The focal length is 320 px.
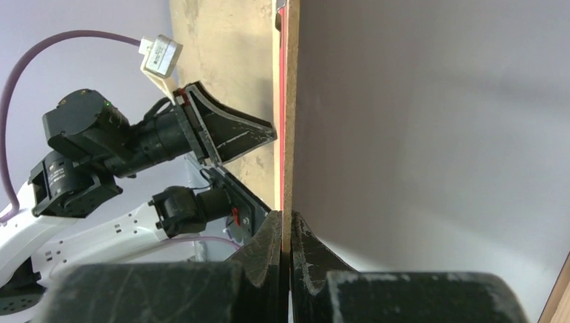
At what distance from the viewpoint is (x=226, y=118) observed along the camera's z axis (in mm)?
376

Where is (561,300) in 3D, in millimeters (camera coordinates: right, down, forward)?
(179, 90, 198)

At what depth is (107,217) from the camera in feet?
2.720

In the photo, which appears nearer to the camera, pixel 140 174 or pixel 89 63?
pixel 89 63

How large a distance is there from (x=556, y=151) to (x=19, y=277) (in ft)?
2.125

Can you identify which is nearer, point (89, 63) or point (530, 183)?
point (530, 183)

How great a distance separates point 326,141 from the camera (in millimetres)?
361

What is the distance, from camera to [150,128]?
1.206ft

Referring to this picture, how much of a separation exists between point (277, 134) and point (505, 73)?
0.856 ft

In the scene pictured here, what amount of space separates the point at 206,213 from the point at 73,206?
257 millimetres

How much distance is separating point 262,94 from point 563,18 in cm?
34.6

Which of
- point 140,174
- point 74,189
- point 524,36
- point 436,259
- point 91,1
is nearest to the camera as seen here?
point 524,36

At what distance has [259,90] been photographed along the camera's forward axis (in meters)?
0.463

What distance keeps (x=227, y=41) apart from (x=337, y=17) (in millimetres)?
258

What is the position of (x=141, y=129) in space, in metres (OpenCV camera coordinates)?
(-0.167, -0.038, 0.369)

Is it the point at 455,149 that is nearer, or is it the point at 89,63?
the point at 455,149

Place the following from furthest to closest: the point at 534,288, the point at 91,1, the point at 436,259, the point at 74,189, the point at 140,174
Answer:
the point at 140,174 > the point at 91,1 > the point at 74,189 > the point at 436,259 > the point at 534,288

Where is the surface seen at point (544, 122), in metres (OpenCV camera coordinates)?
(0.156, -0.023, 0.184)

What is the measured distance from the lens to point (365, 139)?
31.0 cm

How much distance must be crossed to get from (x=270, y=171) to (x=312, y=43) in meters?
0.213

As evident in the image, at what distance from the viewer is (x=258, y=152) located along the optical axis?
0.509 m

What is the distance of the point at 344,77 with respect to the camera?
31.2 cm

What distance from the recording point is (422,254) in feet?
0.930
